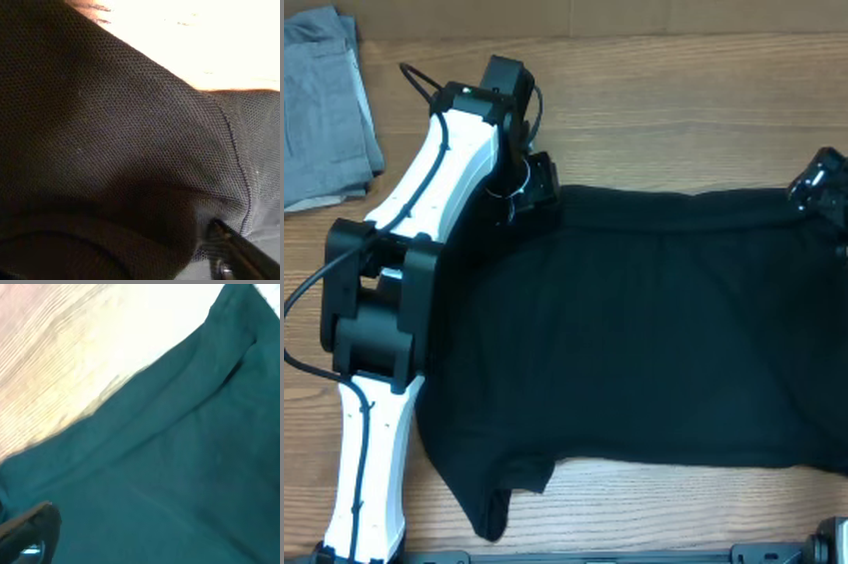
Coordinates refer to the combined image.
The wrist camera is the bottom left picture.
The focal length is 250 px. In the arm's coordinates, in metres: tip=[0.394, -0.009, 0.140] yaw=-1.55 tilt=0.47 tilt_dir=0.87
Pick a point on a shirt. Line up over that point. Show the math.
Shirt: at (220, 439)
Where the gripper would land: (229, 442)
Offset right in the image ≈ -0.008 m
Offset up in the image ≈ 0.002 m
Image right, in the arm's axes = (cos(yaw), sin(yaw)) = (cos(-1.55), sin(-1.55)) = (0.021, -1.000)
Image up, in the arm's axes = (-sin(yaw), cos(yaw)) = (1.000, 0.021)
Move = offset right × image right + offset up × image up = -0.008 × (0.021, -1.000) + 0.002 × (1.000, 0.021) = (0.002, 0.008) m
New position = tip + move = (0.394, -0.009) + (0.002, 0.008) = (0.396, -0.001) m
Distance to move = √(0.002² + 0.008²) = 0.008 m
Already lined up (within 0.02 m)? 0.008 < 0.02, so yes
